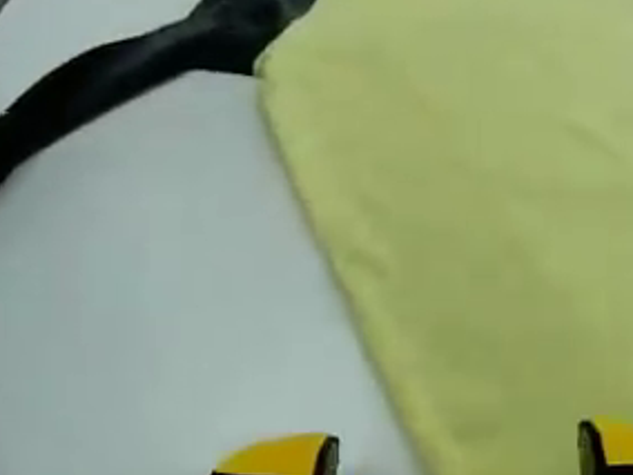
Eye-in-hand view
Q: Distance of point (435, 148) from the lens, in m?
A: The camera is 0.182 m from point (435, 148).
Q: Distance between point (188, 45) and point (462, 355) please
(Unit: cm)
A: Estimated: 21.2 cm.
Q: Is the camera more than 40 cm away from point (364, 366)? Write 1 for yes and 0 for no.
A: 0
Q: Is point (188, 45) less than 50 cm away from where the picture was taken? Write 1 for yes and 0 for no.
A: 1
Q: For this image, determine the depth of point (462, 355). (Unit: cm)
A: About 14.0 cm from the camera.
